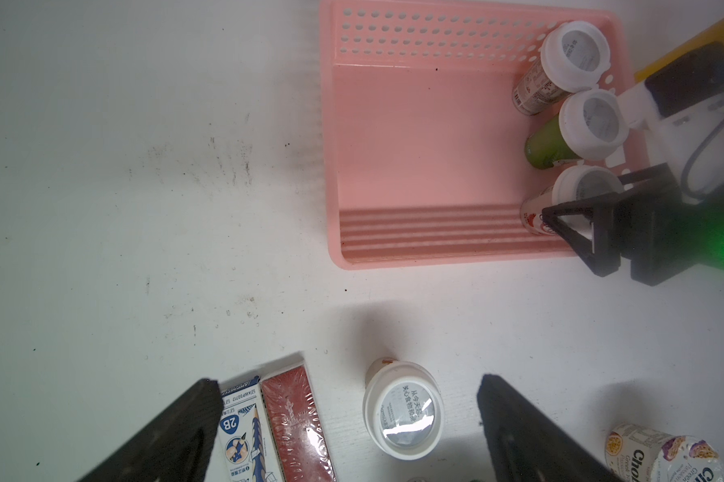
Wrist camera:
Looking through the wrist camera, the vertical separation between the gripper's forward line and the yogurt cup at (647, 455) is 232 mm down.
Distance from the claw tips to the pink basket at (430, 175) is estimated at 291 mm.
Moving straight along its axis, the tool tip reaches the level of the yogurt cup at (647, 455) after 94 mm.
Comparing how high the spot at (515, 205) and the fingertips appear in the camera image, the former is higher.
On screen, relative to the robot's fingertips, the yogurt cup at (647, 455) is lower.
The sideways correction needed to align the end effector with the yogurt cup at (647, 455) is 308 mm right.
